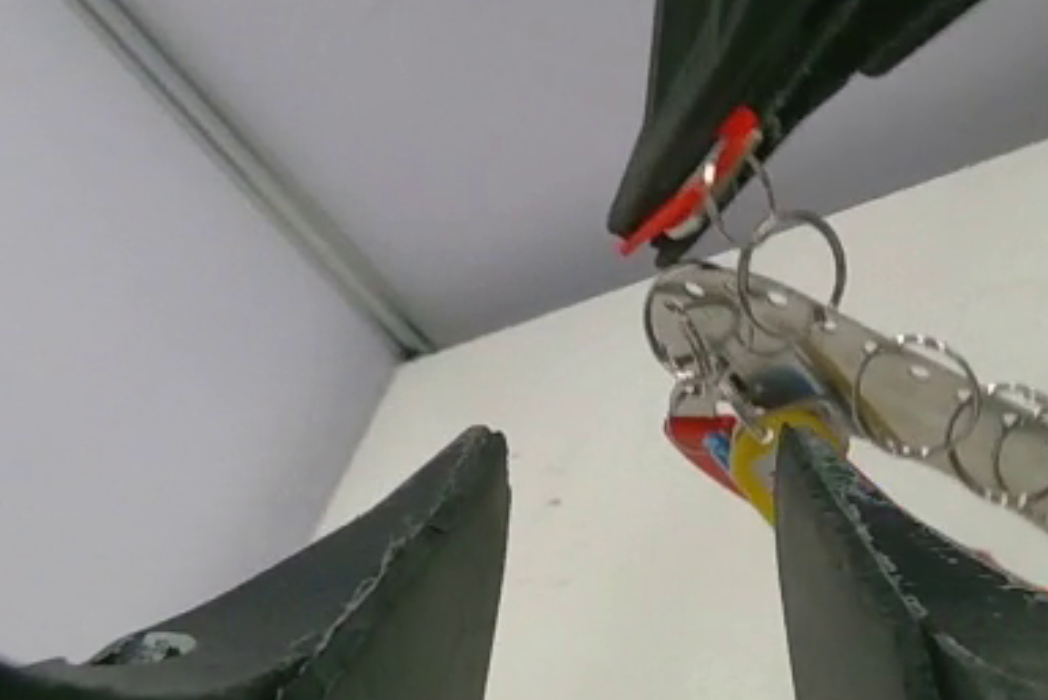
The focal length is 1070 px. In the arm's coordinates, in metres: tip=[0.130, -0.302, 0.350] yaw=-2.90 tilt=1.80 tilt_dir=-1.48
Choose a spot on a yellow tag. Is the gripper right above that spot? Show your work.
Yellow tag: at (755, 445)
Where the gripper would land: below the image
Error right in the image ~ -0.003 m
Error up in the image ~ 0.045 m
Image right, in the arm's axes = (cos(yaw), sin(yaw)) = (cos(-2.90), sin(-2.90)) = (-0.971, -0.239)
Image up, in the arm's axes = (-sin(yaw), cos(yaw)) = (0.239, -0.971)
Move = error right * image right + error up * image up = -0.003 * (-0.971, -0.239) + 0.045 * (0.239, -0.971) = (0.014, -0.043) m
Target = tip + move = (0.130, -0.302) + (0.014, -0.043) = (0.144, -0.345) m
Distance to move = sqrt(0.014**2 + (-0.043)**2) = 0.045 m
Lined up (within 0.02 m)? 0.045 >= 0.02, so no
